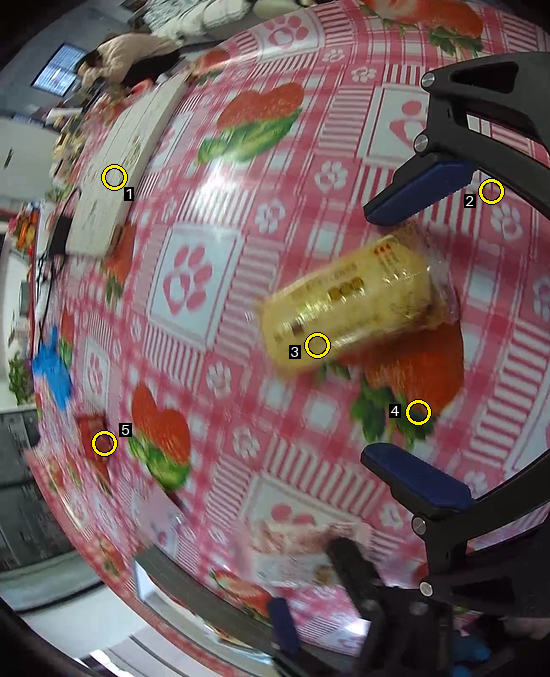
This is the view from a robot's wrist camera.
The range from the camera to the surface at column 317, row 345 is 109 mm.
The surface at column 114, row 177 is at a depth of 202 mm.
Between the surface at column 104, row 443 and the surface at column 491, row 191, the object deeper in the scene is the surface at column 104, row 443.
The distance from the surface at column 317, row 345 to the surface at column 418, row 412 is 55 mm.
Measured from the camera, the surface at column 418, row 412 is 103 mm away.
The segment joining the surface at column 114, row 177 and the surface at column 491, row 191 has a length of 333 mm.
